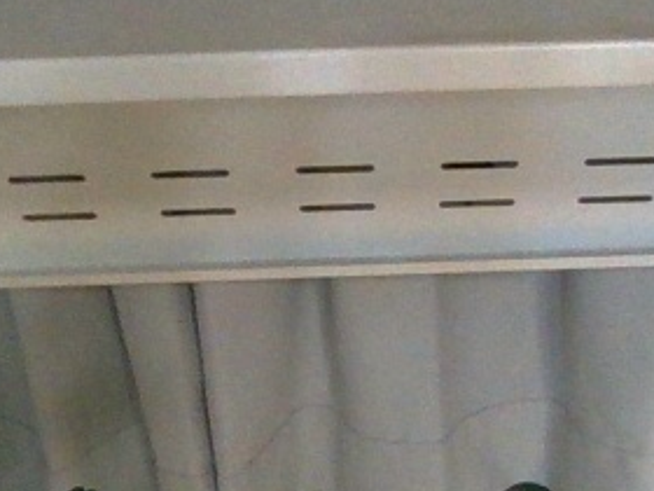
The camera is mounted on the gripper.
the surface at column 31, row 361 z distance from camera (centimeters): 70
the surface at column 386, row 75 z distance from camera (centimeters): 40
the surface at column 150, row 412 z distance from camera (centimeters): 69
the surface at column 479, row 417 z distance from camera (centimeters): 76
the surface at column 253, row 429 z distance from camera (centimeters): 69
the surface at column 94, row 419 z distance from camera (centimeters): 73
